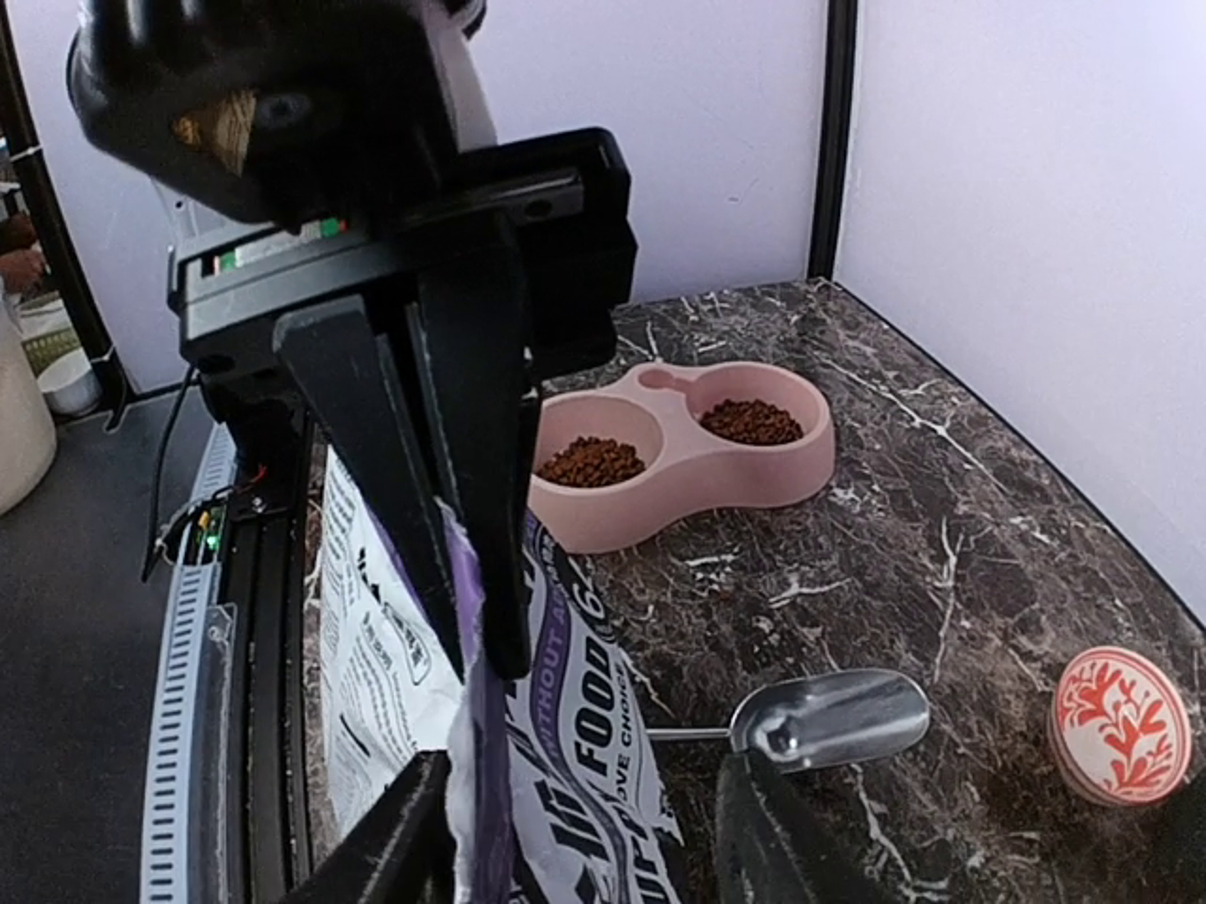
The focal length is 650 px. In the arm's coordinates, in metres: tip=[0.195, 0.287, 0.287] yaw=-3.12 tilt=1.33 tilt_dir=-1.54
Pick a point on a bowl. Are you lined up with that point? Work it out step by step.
Bowl: pixel (698, 471)
Spot straight below the gripper: below the image
Gap right in the image ≈ 0.081 m
Gap up in the image ≈ 0.347 m
Image right, in the arm's axes = (cos(yaw), sin(yaw)) = (cos(-3.12), sin(-3.12)) = (-1.000, -0.022)
Image up, in the arm's axes = (-sin(yaw), cos(yaw)) = (0.022, -1.000)
Move = gap right * image right + gap up * image up = 0.081 * (-1.000, -0.022) + 0.347 * (0.022, -1.000) = (-0.073, -0.349) m
New position = tip + move = (0.195, 0.287) + (-0.073, -0.349) = (0.122, -0.062) m
Length of the move = sqrt((-0.073)^2 + (-0.349)^2) = 0.357 m
Lined up (within 0.02 m)? 0.357 >= 0.02, so no
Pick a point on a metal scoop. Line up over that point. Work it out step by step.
Metal scoop: pixel (860, 714)
Spot straight below the gripper: below the image
Gap right in the image ≈ 0.149 m
Gap up in the image ≈ 0.119 m
Image right, in the arm's axes = (cos(yaw), sin(yaw)) = (cos(-3.12), sin(-3.12)) = (-1.000, -0.022)
Image up, in the arm's axes = (-sin(yaw), cos(yaw)) = (0.022, -1.000)
Move = gap right * image right + gap up * image up = 0.149 * (-1.000, -0.022) + 0.119 * (0.022, -1.000) = (-0.146, -0.122) m
New position = tip + move = (0.195, 0.287) + (-0.146, -0.122) = (0.049, 0.165) m
Length of the move = sqrt((-0.146)^2 + (-0.122)^2) = 0.190 m
Lined up before moving (within 0.02 m)? 0.190 >= 0.02, so no
